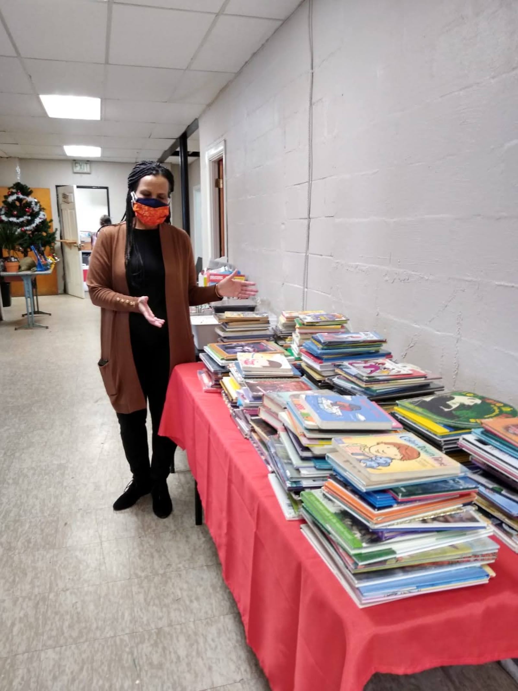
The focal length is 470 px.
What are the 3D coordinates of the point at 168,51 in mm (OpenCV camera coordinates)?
(-684, -2218, 3568)

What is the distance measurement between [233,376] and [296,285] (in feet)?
4.46

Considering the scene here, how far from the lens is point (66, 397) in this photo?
3910 mm

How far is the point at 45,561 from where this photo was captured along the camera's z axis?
193cm

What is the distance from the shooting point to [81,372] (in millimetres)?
4637

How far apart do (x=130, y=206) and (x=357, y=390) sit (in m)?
1.25

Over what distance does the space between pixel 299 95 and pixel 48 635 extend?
2856 millimetres

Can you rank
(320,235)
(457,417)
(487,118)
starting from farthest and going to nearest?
(320,235) → (487,118) → (457,417)

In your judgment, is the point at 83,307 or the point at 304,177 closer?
the point at 304,177

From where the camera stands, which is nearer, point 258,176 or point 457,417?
point 457,417

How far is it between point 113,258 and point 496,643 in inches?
70.4

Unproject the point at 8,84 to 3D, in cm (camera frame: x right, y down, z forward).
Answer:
(-233, -242, 439)

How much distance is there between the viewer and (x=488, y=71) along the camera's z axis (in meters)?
1.43

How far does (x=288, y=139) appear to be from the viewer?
2951 millimetres

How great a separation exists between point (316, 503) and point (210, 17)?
10.4 ft

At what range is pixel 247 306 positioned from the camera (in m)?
2.55

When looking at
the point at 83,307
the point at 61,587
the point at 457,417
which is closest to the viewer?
the point at 457,417

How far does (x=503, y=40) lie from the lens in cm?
137

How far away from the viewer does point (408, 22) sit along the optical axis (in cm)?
177

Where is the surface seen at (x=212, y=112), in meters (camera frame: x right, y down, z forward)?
(-0.48, -2.41, 4.91)

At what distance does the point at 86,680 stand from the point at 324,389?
3.72ft

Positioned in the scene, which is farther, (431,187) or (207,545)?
(207,545)

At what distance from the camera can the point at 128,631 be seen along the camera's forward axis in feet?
5.18
